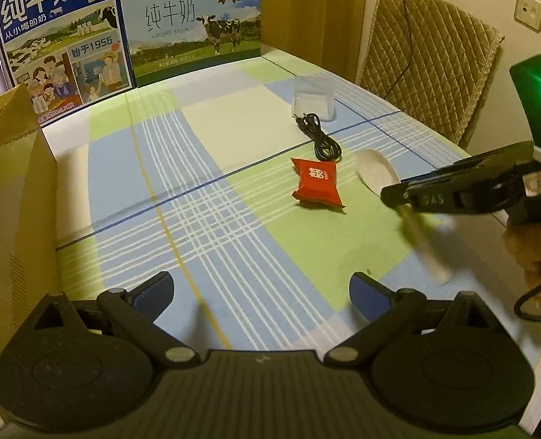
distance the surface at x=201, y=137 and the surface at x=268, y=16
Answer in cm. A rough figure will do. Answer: 53 centimetres.
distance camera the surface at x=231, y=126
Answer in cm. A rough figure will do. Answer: 34 centimetres.
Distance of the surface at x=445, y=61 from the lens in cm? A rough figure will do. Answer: 57 centimetres.
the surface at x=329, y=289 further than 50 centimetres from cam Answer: No.
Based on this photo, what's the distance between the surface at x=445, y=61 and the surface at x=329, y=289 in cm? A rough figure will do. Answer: 76 centimetres.
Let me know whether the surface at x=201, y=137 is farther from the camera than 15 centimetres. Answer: Yes.
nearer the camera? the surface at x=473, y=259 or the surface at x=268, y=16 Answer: The surface at x=473, y=259.
